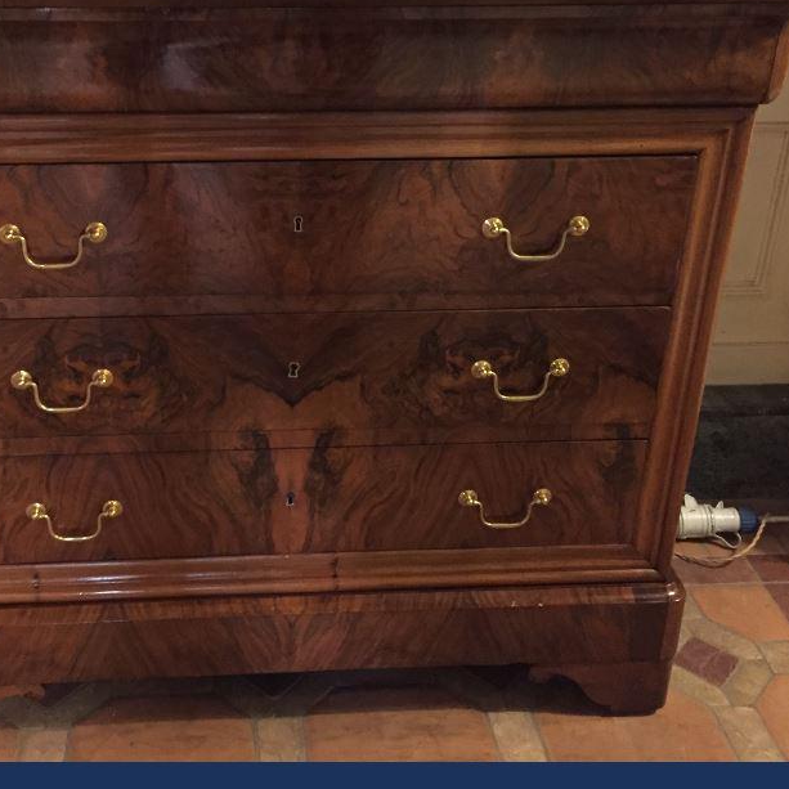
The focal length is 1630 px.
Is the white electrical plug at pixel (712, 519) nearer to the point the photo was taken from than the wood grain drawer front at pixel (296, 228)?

no

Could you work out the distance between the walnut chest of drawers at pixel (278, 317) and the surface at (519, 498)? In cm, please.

41.4 centimeters

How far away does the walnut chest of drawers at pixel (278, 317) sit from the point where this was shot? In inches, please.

77.8 inches

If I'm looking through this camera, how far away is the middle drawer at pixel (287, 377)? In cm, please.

200.8 centimeters

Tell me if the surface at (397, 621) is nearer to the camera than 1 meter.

no

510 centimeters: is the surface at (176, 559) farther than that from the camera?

no

